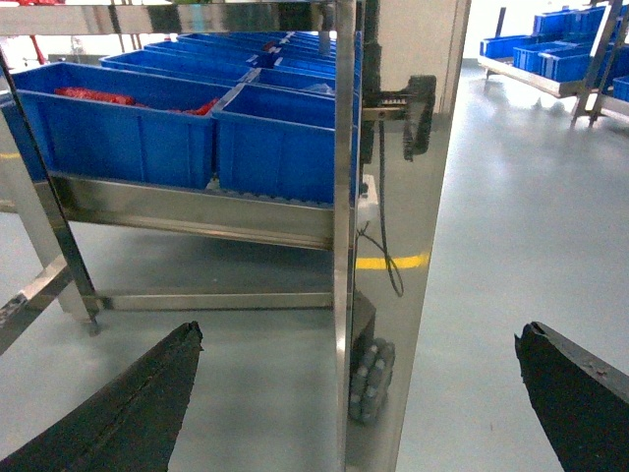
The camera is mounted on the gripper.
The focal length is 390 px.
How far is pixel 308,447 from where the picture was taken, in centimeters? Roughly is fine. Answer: 68 centimeters
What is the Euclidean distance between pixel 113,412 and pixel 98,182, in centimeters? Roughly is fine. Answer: 87 centimeters
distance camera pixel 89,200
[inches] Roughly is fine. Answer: 33 inches
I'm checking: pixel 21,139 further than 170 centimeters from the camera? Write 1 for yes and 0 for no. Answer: 0
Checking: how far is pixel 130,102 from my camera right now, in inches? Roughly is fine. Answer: 41 inches
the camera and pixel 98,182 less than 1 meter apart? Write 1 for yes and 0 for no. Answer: 1
